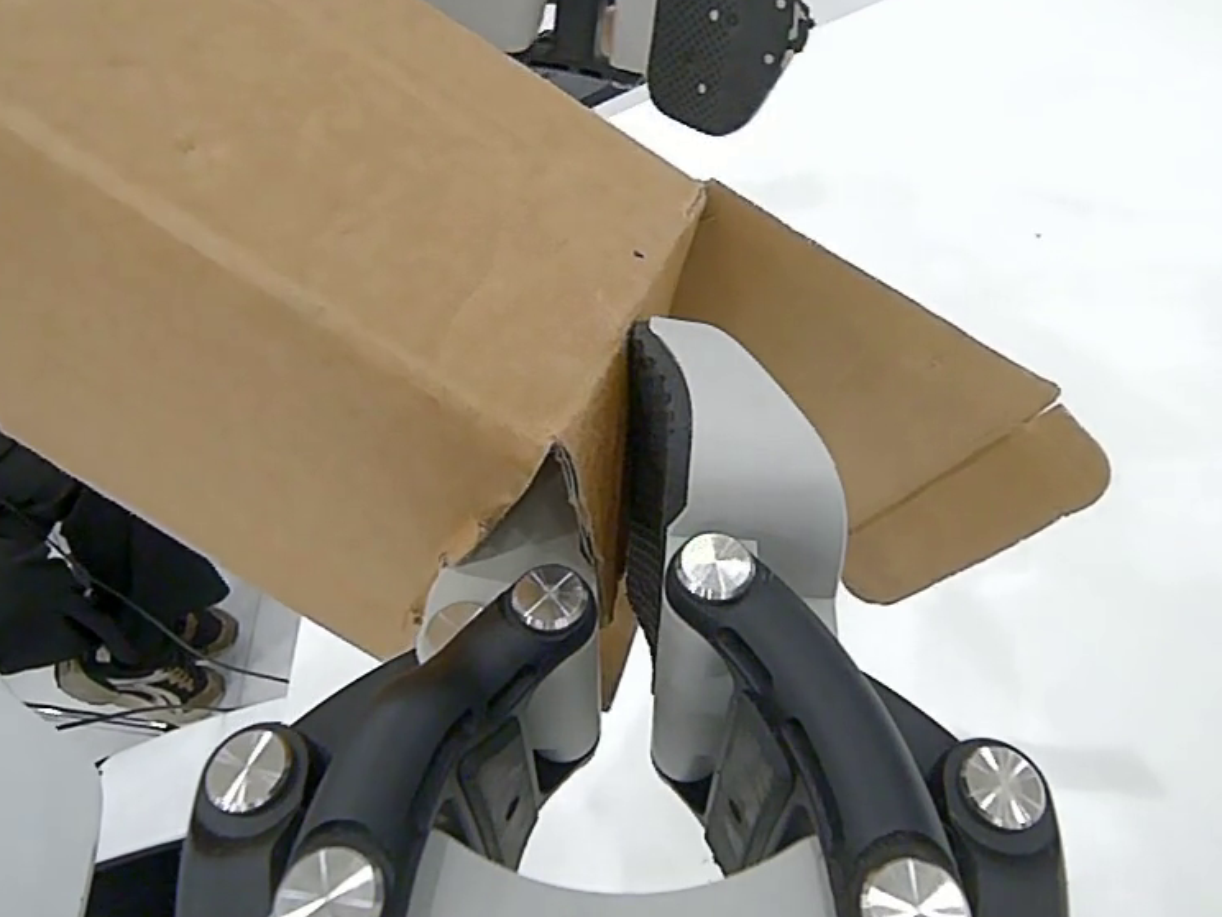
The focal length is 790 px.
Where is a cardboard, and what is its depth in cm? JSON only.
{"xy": [245, 232], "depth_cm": 8.0}
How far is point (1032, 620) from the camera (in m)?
0.268
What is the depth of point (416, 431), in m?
0.082
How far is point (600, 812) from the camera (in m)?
0.280
